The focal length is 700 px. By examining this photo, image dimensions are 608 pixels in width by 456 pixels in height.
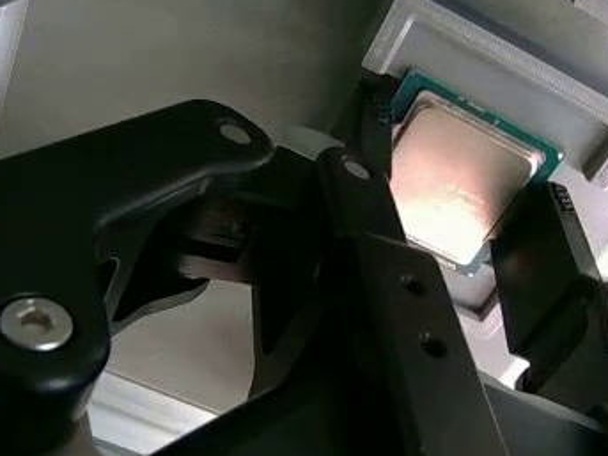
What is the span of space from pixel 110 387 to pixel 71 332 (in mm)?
160

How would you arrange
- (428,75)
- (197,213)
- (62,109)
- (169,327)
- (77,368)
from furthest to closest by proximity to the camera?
(169,327) → (62,109) → (428,75) → (197,213) → (77,368)

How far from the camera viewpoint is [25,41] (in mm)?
159

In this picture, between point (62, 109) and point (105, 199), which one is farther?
point (62, 109)

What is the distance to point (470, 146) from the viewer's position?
142mm

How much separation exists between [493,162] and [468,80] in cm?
1.9

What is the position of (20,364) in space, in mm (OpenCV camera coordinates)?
(-25, 12, 66)

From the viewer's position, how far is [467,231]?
0.157 m

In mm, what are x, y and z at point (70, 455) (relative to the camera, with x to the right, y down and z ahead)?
(-22, 21, 70)

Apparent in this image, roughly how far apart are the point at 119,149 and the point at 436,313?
0.047 meters

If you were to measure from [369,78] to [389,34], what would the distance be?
1.0 cm

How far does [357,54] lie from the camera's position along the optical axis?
0.148 m

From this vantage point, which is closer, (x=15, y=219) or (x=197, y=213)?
(x=15, y=219)

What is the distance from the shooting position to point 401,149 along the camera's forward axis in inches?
5.64

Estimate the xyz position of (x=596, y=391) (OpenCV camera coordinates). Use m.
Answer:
(0.042, 0.023, 0.096)

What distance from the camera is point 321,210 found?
0.348 feet

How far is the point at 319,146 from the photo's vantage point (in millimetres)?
125

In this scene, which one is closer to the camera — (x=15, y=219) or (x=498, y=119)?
(x=15, y=219)

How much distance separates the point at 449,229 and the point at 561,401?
2.35 inches

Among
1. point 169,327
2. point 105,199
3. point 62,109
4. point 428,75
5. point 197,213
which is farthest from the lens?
point 169,327

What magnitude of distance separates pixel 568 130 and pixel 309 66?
56 millimetres

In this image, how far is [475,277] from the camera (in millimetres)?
161

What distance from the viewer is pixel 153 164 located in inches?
3.82
